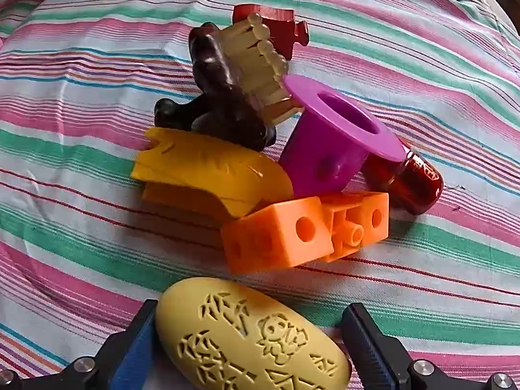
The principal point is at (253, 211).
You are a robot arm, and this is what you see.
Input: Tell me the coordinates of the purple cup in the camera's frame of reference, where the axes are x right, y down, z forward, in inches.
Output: 0.8, -0.9, 4.3
